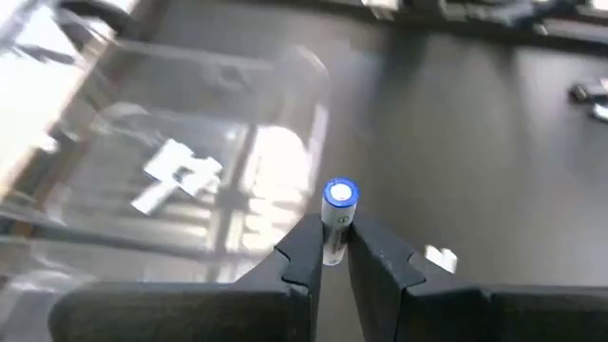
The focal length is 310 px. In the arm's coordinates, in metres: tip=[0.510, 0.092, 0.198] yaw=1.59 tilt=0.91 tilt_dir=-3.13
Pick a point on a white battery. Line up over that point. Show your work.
White battery: at (340, 193)
Going straight down, the gripper lands at: (335, 227)
Error right in the image ≈ 0.000 m
Error up in the image ≈ 0.000 m
Image right, in the arm's axes = (cos(yaw), sin(yaw)) = (cos(1.59), sin(1.59)) = (-0.019, 1.000)
Image up, in the arm's axes = (-sin(yaw), cos(yaw)) = (-1.000, -0.019)
Move = error right × image right + error up × image up = 0.000 × (-0.019, 1.000) + 0.000 × (-1.000, -0.019) = (0.000, 0.000) m
Goal = tip + move = (0.510, 0.092) + (0.000, 0.000) = (0.510, 0.092) m
Distance to move = √(0.000² + 0.000²) = 0.000 m
Lined up before moving (within 0.02 m)? 0.000 < 0.02, so yes
